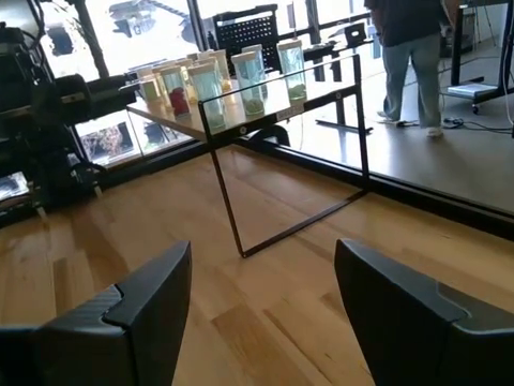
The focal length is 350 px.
### Along the approach axis only, how far from the fingertips to the white cap located at column 295, row 43?
About 306 mm.

### Please estimate how far the bottle located at column 246, row 65 lies ahead of the gripper tips along its pointing axis.
301 mm more.

### The white cap located at column 295, row 43 relative to the end effector axis, up/down, as seen from the wrist camera?
A correction of 75 mm up.

